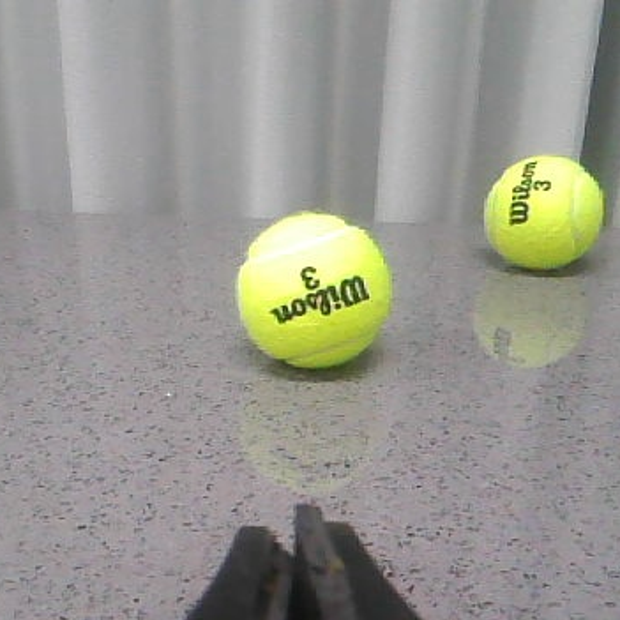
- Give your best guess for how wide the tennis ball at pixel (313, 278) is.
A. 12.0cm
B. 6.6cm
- B
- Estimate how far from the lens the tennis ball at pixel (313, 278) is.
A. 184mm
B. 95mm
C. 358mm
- C
